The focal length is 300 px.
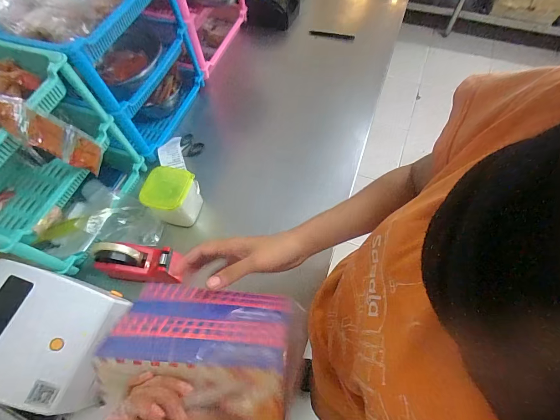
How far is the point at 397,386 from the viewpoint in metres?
0.227

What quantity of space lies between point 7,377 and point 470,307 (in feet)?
1.848

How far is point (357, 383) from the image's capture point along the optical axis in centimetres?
28.3

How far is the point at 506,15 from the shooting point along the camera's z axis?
2112 mm

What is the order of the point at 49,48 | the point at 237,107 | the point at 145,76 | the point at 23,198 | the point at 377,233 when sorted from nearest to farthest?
the point at 377,233
the point at 49,48
the point at 23,198
the point at 145,76
the point at 237,107

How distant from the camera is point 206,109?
2.964 ft

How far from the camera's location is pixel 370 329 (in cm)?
28.7

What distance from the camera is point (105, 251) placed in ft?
1.872

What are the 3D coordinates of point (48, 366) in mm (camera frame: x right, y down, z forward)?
(-329, 224, 432)

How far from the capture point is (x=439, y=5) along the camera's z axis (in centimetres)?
203.7

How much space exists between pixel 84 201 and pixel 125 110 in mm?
234

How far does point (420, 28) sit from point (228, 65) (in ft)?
5.388

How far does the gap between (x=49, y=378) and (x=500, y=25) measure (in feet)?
9.842

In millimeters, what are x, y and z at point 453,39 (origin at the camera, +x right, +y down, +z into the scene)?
(1216, -1194, 2126)

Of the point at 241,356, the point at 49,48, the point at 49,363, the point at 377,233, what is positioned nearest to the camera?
the point at 241,356

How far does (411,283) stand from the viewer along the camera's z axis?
0.257 meters

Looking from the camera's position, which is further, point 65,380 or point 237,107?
point 237,107

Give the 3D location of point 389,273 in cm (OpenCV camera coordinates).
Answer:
(10.1, 5.8, 27.8)

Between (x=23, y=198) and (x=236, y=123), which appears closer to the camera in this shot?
(x=23, y=198)

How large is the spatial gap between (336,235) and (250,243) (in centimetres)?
11.0

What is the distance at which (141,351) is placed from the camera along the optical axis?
280 millimetres

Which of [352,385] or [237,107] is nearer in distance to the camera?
[352,385]

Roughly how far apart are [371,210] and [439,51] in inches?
89.70
